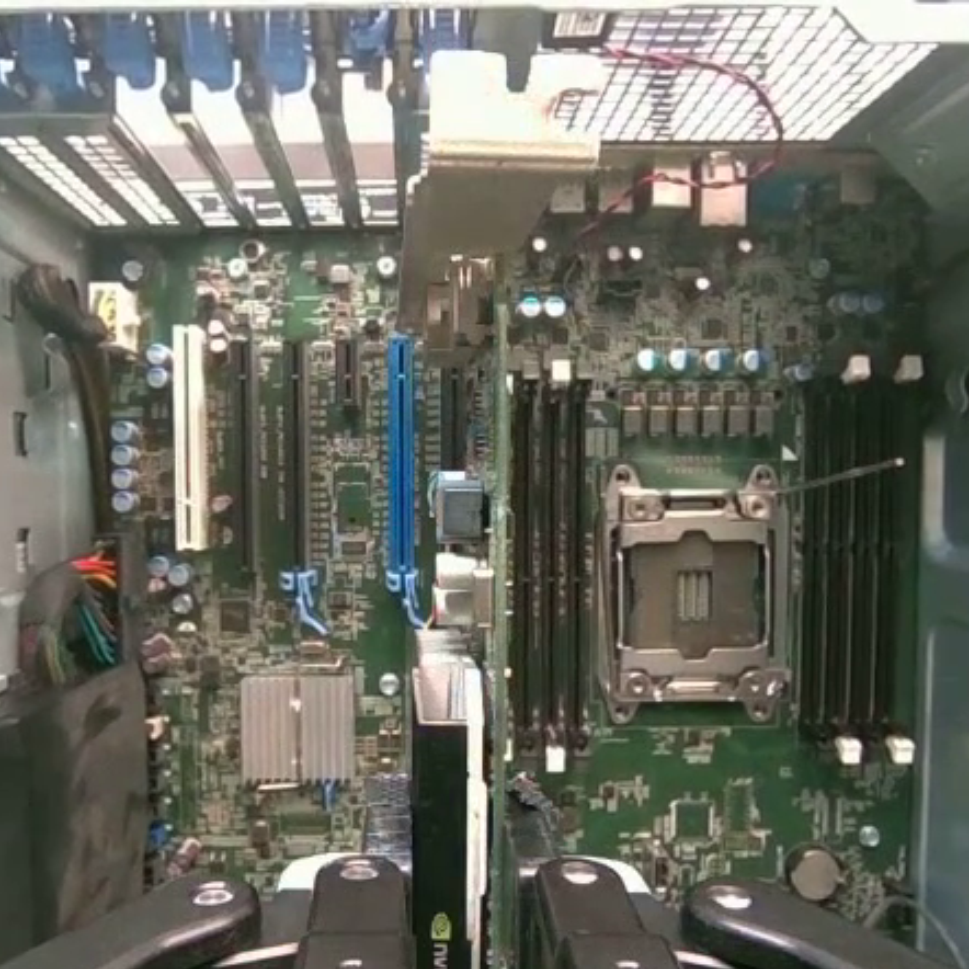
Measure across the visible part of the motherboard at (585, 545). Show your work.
Real size: about 30.6 cm
Endpoints: (144, 540), (914, 550)
Size in the image = sqrt((914 - 144)^2 + (550 - 540)^2) = 770 px
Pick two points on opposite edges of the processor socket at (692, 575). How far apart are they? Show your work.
Real size: about 8.2 cm
Endpoints: (692, 492), (692, 700)
Size in the image = 700 - 492 = 208 px
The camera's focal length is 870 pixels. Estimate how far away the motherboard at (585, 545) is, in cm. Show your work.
Distance from the camera = focal length * real size / size in the image = 870 * 30.6 / 770 = 34.6 cm
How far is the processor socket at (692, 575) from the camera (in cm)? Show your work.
Distance from the camera = focal length * real size / size in the image = 870 * 8.2 / 208 = 34.3 cm
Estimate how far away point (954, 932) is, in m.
0.321
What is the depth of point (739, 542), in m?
0.341
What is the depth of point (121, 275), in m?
0.339
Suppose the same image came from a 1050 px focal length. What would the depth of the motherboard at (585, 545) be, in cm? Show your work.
Distance from the camera = focal length * real size / size in the image = 1050 * 30.6 / 770 = 41.7 cm
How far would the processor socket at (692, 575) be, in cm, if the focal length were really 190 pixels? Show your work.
Distance from the camera = focal length * real size / size in the image = 190 * 8.2 / 208 = 7.5 cm
